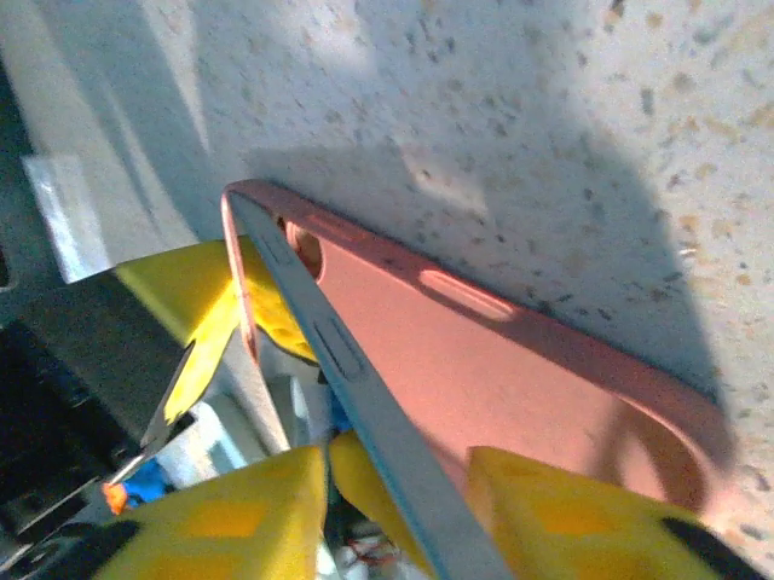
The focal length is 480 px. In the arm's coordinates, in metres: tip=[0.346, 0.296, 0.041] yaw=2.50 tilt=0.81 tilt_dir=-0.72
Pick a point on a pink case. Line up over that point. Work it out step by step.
Pink case: pixel (508, 387)
Going straight down, the gripper lands at: (476, 414)
Offset right in the image ≈ 0.008 m
Offset up in the image ≈ 0.012 m
Image right, in the arm's axes = (cos(yaw), sin(yaw)) = (cos(2.50), sin(2.50)) = (-0.801, 0.598)
Image up, in the arm's axes = (-sin(yaw), cos(yaw)) = (-0.598, -0.801)
Move = offset right × image right + offset up × image up = 0.008 × (-0.801, 0.598) + 0.012 × (-0.598, -0.801) = (-0.014, -0.005) m
Target = tip + move = (0.346, 0.296) + (-0.014, -0.005) = (0.332, 0.291) m
Length of the move = √((-0.014)² + (-0.005)²) = 0.015 m
Lined up already (within 0.02 m)? 0.015 < 0.02, so yes
